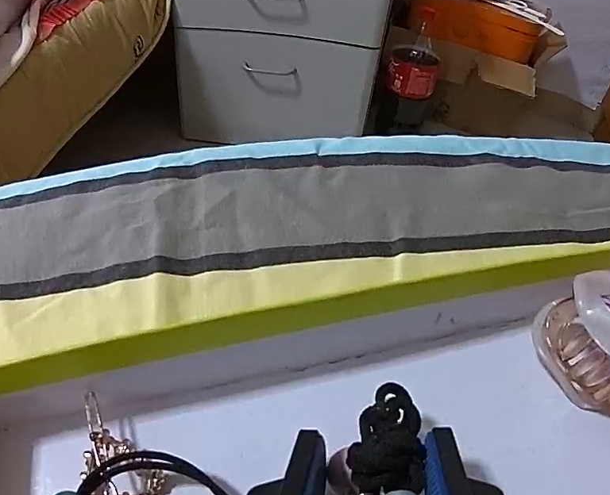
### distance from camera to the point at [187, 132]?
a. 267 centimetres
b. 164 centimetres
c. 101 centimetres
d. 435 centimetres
c. 101 centimetres

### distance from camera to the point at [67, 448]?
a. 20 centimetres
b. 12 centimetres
b. 12 centimetres

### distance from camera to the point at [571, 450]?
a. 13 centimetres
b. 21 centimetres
a. 13 centimetres

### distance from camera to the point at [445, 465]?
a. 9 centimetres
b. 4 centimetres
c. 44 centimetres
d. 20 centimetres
a. 9 centimetres

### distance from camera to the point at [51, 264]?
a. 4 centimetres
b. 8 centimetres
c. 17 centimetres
c. 17 centimetres

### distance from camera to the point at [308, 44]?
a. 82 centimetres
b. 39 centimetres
a. 82 centimetres

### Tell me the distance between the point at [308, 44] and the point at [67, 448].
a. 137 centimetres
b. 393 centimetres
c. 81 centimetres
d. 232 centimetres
c. 81 centimetres

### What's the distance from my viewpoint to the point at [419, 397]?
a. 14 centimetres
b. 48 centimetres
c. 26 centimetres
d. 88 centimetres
a. 14 centimetres

